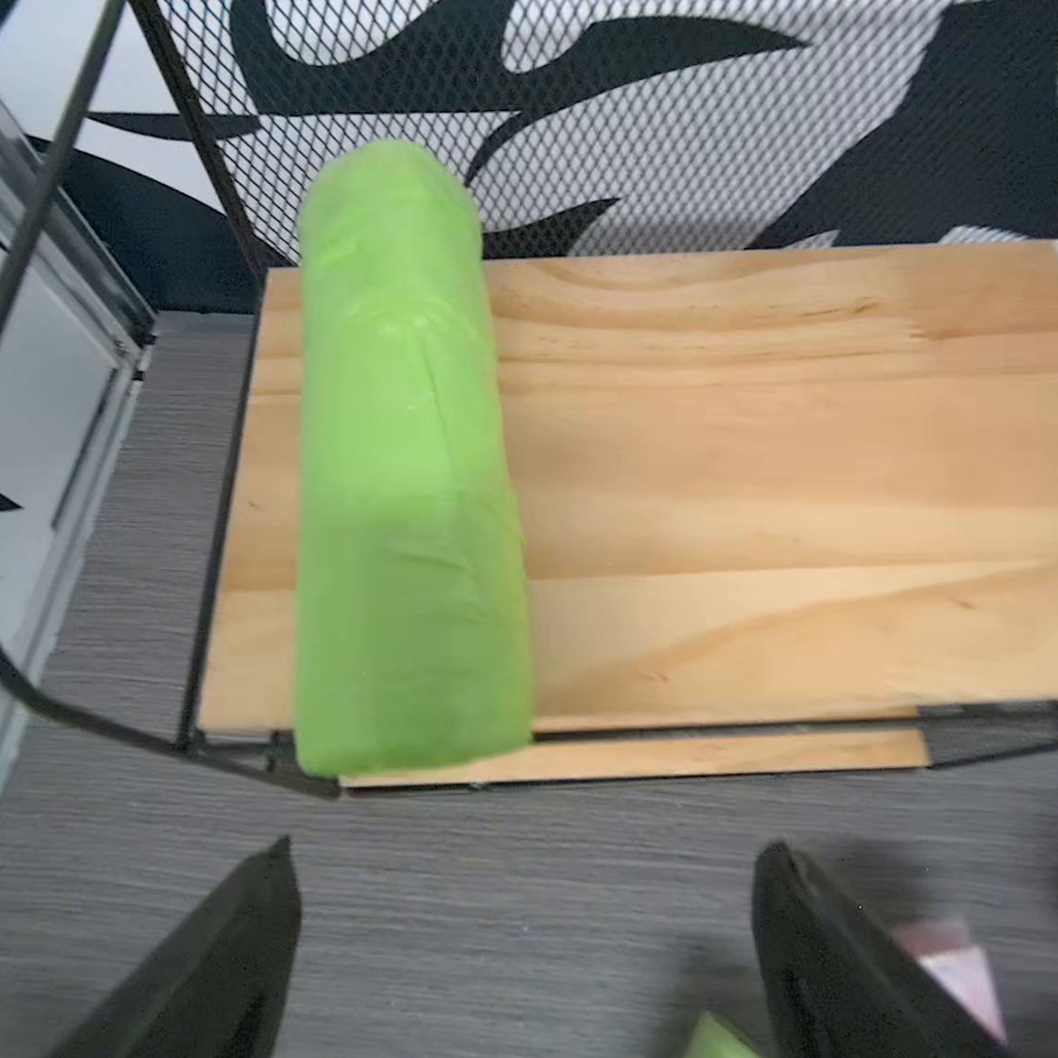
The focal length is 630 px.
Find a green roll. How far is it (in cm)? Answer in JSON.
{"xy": [413, 598], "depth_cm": 13.0}
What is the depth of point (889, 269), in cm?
21.7
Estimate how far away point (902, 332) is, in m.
0.206
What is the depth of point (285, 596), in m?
0.174
